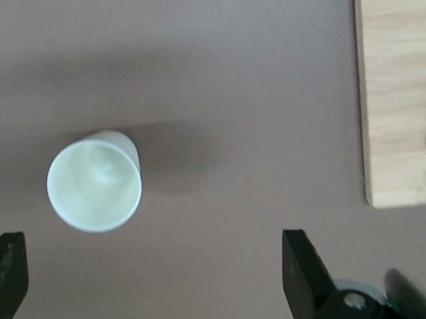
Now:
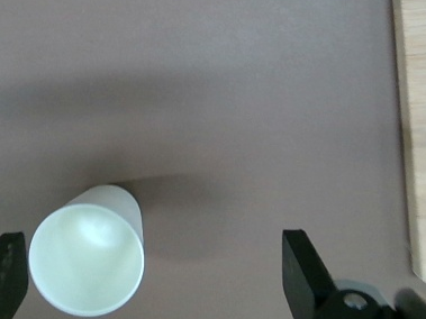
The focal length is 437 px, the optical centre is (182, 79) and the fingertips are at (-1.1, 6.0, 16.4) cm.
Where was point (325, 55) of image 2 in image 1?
[294, 18]
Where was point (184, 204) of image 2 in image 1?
[175, 146]
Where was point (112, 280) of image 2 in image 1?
[115, 203]
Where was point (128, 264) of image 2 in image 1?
[128, 190]
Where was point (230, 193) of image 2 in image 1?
[215, 136]
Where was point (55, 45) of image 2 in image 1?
[61, 11]
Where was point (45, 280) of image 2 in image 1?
[60, 201]
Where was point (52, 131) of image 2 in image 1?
[60, 86]
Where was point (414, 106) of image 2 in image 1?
[368, 60]
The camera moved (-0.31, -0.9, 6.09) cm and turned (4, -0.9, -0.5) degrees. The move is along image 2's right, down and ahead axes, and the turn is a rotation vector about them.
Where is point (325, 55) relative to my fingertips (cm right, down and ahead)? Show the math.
Same point in image 1: (294, 18)
Lens distortion: small
Without the rotation = (294, 18) rotated by (-4, 0.9, 0.5) degrees = (301, 50)
Shift in x = 301 - 325 = -24 px
Pixels from centre = 301 - 182 = 119 px
Depth = (focal length * move right - pixels from centre * move ahead) / shift = (437 * (-0.31) - 119 * 6.09) / (-24) = (-135.47 - 724.71) / (-24) = -860.18 / (-24) = 35.8 cm
Right of the camera = (x - centre x) * depth / focal length = (325 - 182) * 35.8 / 437 = 11.7 cm
Down from the camera = (y - centre y) * depth / focal length = (55 - 79) * 35.8 / 437 = -2.0 cm
Offset = (right, down, depth) - fingertips = (11.7, -2.0, 35.8) - (-1.1, 6.0, 16.4) = (12.8, -8.0, 19.4) cm
Would closing now pinch that exact spot? no
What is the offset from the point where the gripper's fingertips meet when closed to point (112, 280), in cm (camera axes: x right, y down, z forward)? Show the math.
Same point in image 1: (115, 203)
Lens distortion: small
Without the rotation = (115, 203) rotated by (-4, 0.9, 0.5) degrees = (119, 236)
Shift in y = 236 - 280 = -44 px
Pixels from centre = 236 - 79 = 157 px
Depth = (focal length * move down - pixels from centre * move ahead) / shift = (437 * (-0.9) - 157 * 6.09) / (-44) = (-393.3 - 956.13) / (-44) = -1349.43 / (-44) = 30.7 cm
Right of the camera: about -4.9 cm
Down from the camera: about 14.3 cm
Offset = (right, down, depth) - fingertips = (-4.9, 14.3, 30.7) - (-1.1, 6.0, 16.4) = (-3.8, 8.3, 14.3) cm
Would closing now pinch that exact spot? no
